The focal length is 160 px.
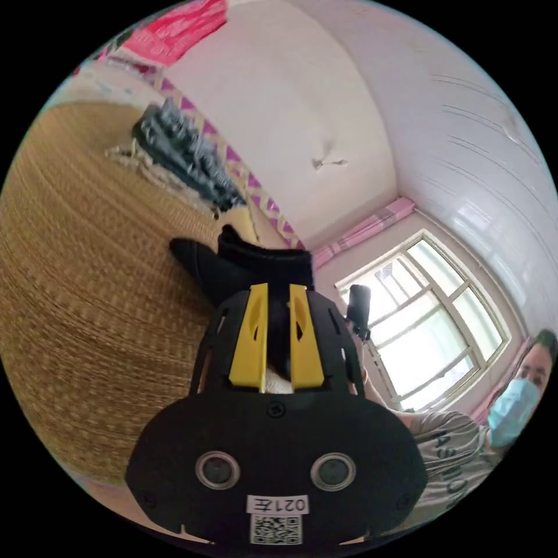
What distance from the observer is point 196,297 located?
249 mm

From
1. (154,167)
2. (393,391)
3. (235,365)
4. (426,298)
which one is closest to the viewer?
(235,365)

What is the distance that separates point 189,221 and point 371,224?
2546 millimetres

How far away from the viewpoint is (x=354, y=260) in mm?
2243

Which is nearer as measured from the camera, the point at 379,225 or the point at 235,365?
the point at 235,365

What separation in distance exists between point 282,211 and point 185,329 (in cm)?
215.8

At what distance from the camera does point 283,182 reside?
178.4 cm

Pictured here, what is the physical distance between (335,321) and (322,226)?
8.365 ft

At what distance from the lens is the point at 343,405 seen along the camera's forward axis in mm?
46

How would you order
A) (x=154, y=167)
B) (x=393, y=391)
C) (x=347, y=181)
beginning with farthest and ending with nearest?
(x=347, y=181)
(x=393, y=391)
(x=154, y=167)

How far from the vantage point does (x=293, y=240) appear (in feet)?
8.01

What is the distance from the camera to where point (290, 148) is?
1480 millimetres

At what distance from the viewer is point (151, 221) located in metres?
0.23

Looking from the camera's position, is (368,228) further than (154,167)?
Yes

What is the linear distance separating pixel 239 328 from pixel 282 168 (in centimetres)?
209.0

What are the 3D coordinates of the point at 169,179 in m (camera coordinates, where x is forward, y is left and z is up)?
(0.291, 0.264, 0.248)

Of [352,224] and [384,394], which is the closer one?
[384,394]

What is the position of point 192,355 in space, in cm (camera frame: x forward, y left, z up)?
(18.4, 11.3, -9.3)

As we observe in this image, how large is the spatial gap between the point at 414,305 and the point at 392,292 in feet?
1.19

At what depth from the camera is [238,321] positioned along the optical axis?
0.289 ft

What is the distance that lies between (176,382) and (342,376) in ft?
0.58

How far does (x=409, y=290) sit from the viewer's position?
70.39 inches

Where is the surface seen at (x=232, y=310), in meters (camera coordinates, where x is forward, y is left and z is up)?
(0.095, 0.028, -0.016)
